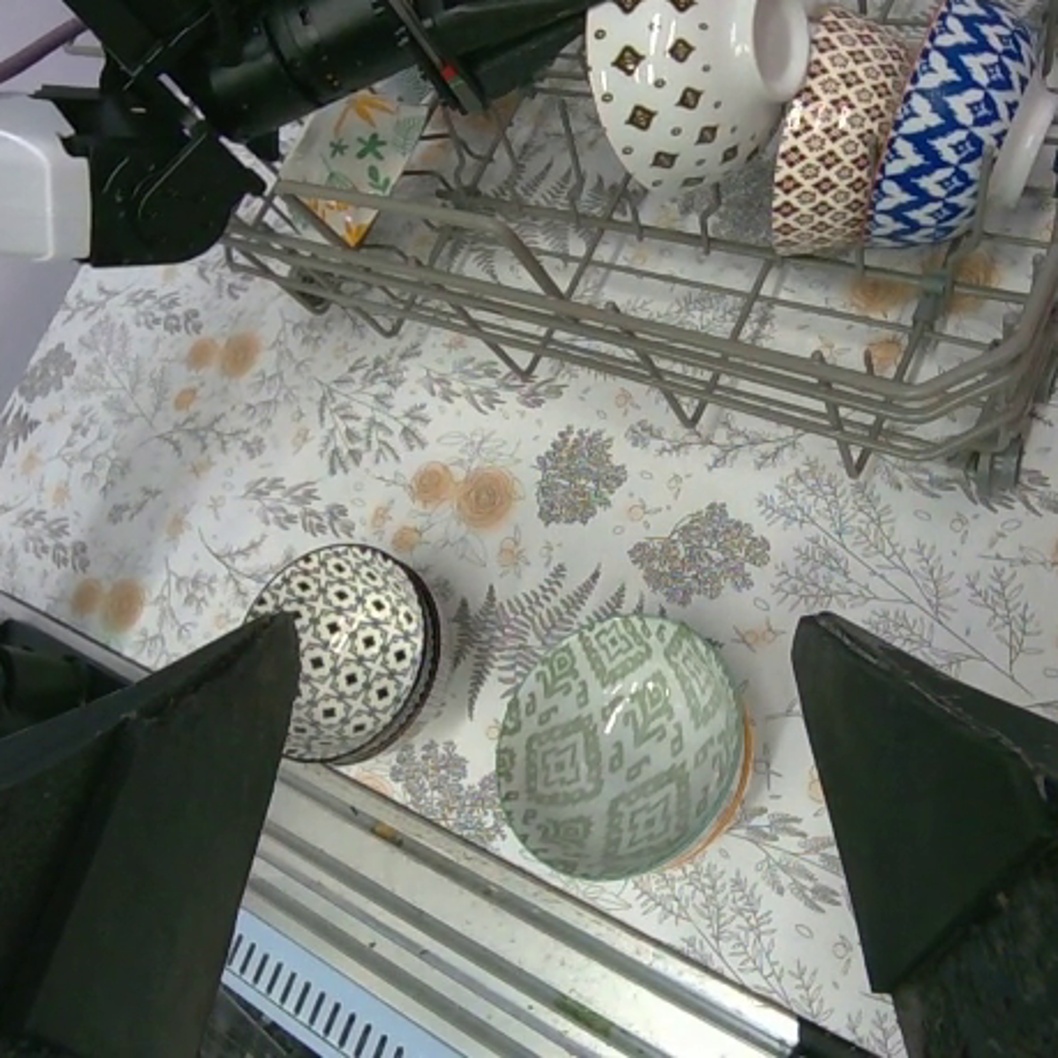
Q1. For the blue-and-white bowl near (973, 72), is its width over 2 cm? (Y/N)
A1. Y

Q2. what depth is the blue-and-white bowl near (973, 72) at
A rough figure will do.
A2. 0.36 m

